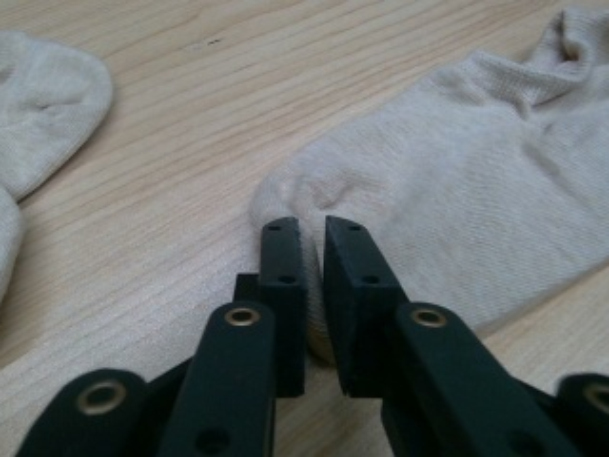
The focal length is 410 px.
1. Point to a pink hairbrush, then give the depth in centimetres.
Not visible
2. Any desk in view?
Yep
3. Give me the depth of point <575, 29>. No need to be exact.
16 cm
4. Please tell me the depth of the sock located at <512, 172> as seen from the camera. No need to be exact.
12 cm
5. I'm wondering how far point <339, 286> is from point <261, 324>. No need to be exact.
2 cm
